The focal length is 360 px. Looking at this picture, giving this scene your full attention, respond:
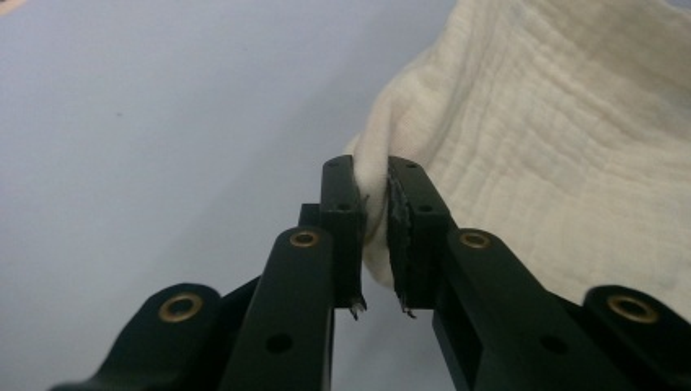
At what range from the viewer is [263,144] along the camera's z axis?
219 millimetres

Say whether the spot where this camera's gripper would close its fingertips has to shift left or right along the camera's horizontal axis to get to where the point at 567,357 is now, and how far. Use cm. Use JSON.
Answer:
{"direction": "right", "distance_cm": 2.1}

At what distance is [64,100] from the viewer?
0.228 meters

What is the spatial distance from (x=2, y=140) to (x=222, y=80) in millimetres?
136

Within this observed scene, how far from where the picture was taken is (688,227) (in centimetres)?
18.8

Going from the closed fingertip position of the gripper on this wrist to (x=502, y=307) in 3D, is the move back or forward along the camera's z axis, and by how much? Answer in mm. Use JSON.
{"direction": "back", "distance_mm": 53}

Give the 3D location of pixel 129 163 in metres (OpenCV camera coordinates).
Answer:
(-0.131, -0.019, 0.213)

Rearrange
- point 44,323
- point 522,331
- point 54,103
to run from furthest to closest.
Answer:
point 54,103, point 44,323, point 522,331

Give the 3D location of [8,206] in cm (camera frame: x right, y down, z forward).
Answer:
(-19.2, 0.6, 20.0)

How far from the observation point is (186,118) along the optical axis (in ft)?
0.740

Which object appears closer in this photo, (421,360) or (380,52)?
(421,360)

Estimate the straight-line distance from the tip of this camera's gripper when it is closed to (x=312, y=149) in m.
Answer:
0.116

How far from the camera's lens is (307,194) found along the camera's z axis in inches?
8.17

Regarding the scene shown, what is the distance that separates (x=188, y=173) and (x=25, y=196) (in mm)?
92

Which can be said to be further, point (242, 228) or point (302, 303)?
point (242, 228)

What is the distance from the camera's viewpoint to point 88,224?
0.198m

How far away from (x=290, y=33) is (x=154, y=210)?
0.504 ft

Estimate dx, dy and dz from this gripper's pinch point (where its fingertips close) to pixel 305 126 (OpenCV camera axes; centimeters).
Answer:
(-3.5, -4.6, 11.3)

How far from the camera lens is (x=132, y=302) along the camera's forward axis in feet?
0.601

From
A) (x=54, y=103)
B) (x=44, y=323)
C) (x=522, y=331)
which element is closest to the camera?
(x=522, y=331)

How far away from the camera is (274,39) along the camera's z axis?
252mm

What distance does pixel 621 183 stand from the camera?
19.6cm

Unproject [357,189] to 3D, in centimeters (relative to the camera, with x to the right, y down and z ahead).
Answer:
(0.3, -0.2, 9.7)

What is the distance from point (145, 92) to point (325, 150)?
0.127 metres

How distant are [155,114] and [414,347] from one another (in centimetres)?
20.9

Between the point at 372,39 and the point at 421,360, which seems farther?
the point at 372,39

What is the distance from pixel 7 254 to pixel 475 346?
0.241m
